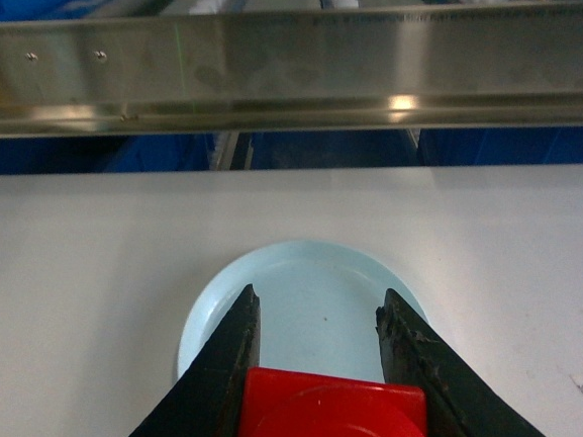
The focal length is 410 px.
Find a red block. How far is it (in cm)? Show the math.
Pixel: (288, 406)
Endpoints: (243, 405), (424, 405)
Apparent size = 424 - 243 = 181 px
Physical size ~ 3.2 cm
Distance = focal length * physical size / apparent size = 410 * 3.2 / 181 = 7.2 cm
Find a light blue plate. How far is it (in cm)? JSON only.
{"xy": [319, 289], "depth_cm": 33.8}
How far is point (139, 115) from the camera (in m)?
0.363
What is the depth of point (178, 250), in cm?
37.9
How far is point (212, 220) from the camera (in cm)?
40.2
